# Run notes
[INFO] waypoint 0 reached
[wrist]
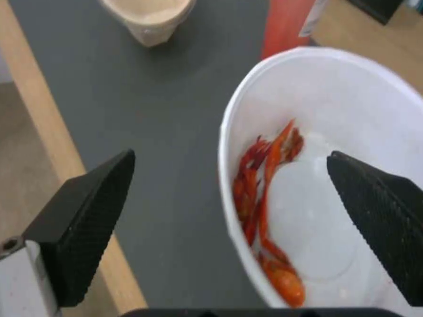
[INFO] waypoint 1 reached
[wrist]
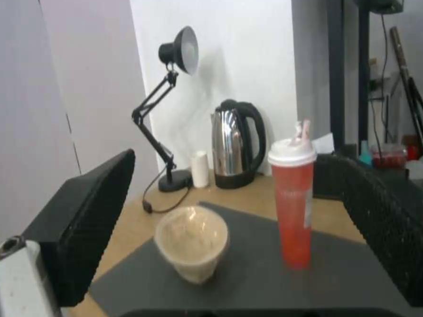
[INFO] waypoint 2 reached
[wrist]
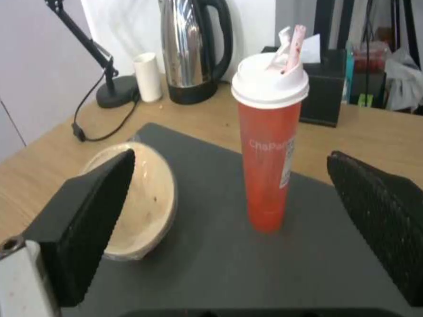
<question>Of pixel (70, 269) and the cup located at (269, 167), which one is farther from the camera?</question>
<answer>cup located at (269, 167)</answer>
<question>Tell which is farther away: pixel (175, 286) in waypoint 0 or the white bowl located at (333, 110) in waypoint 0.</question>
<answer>white bowl located at (333, 110) in waypoint 0</answer>
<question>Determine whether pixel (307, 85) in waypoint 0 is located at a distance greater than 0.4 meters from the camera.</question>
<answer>No.</answer>
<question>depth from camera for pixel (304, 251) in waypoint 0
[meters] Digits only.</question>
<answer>0.259</answer>
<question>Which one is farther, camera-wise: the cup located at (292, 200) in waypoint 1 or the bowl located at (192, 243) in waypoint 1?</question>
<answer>bowl</answer>
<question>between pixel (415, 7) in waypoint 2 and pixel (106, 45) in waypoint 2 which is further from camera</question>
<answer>pixel (415, 7) in waypoint 2</answer>
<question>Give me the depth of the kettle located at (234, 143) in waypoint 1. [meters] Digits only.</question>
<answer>0.814</answer>
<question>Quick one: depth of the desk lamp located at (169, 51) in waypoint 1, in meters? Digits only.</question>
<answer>0.781</answer>
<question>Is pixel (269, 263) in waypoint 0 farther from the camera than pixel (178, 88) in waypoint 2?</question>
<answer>No.</answer>
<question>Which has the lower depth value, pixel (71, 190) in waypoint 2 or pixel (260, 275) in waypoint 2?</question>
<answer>pixel (71, 190) in waypoint 2</answer>
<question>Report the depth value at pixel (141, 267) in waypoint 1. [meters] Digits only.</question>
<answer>0.558</answer>
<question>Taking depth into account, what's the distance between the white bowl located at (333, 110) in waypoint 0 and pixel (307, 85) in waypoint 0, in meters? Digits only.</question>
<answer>0.045</answer>
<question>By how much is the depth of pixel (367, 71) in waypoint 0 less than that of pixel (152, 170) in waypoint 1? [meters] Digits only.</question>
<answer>1.090</answer>
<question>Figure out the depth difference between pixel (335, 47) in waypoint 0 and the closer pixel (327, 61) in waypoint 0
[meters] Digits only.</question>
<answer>0.155</answer>
